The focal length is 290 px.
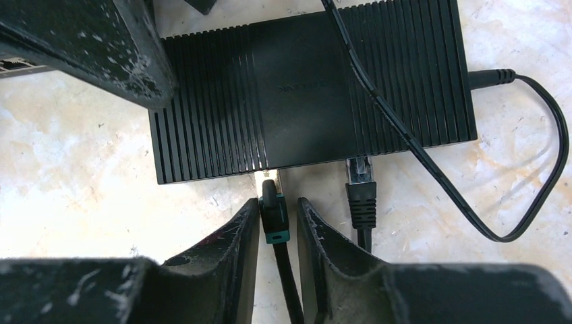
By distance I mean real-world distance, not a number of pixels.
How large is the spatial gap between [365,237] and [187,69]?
11.2cm

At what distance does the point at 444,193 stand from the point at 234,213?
10.9 centimetres

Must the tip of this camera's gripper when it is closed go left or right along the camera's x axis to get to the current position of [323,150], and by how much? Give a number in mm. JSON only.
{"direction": "right", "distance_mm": 20}

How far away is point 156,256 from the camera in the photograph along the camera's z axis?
15.7cm

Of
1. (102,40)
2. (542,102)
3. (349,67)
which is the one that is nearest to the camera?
(102,40)

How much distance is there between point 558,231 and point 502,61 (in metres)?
0.090

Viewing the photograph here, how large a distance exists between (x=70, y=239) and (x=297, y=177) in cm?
13.1

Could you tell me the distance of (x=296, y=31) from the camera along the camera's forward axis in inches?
4.95

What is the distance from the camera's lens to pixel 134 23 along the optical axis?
0.071 metres

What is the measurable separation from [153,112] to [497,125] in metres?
0.167

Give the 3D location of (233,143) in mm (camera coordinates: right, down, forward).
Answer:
(-23, -9, 128)

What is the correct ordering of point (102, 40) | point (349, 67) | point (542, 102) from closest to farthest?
point (102, 40) < point (349, 67) < point (542, 102)

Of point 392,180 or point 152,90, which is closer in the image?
point 152,90

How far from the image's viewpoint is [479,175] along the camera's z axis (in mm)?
146

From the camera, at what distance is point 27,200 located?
16.2cm

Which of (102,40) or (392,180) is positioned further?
(392,180)

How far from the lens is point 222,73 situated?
0.128 m

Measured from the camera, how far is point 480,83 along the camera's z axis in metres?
0.136

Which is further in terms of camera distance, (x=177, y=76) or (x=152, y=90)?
(x=177, y=76)

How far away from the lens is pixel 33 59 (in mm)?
75

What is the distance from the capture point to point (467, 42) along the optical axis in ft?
0.482

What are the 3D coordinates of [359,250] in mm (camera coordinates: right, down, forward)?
(21, 25, 85)

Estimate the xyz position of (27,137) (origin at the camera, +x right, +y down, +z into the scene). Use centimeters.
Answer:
(-14.6, -1.5, 16.3)

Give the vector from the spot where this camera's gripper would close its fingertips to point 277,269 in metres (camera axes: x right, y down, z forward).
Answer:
(-0.001, 0.035, 0.004)

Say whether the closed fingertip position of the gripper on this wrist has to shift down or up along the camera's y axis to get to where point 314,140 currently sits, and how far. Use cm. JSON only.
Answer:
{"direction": "up", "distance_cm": 3.0}

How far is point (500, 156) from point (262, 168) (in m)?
0.120

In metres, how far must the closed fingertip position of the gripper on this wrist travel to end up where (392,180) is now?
0.059
